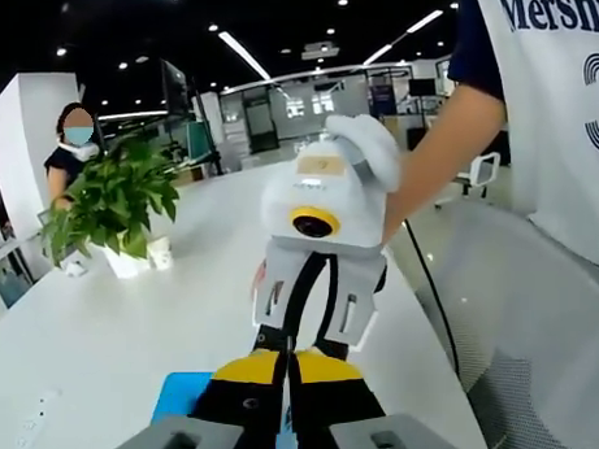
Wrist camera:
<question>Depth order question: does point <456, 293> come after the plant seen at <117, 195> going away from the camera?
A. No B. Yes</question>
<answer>A</answer>
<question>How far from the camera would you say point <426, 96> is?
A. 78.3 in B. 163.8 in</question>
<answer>B</answer>
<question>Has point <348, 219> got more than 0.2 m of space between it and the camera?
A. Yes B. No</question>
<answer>B</answer>
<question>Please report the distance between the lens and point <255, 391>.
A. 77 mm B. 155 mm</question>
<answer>A</answer>
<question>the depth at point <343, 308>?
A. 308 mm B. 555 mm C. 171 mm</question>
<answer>C</answer>
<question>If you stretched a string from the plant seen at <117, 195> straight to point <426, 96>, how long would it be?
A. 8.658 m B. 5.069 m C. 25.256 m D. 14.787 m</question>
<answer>B</answer>
